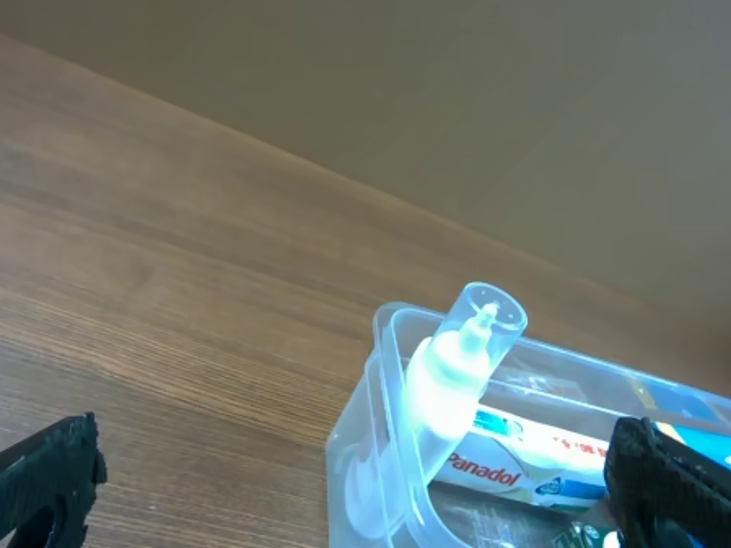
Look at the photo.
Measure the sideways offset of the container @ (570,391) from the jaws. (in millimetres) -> 139 millimetres right.
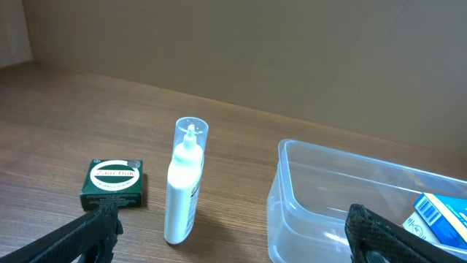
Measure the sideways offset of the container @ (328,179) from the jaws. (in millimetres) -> 132 millimetres right.
